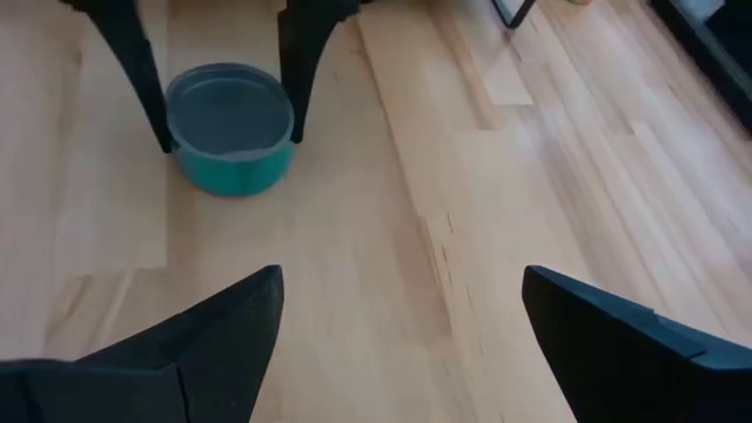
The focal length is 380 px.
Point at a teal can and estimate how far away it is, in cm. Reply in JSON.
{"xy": [230, 119], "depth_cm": 20.1}
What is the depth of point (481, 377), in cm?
20.0
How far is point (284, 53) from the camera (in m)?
0.198
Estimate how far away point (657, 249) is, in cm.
27.7
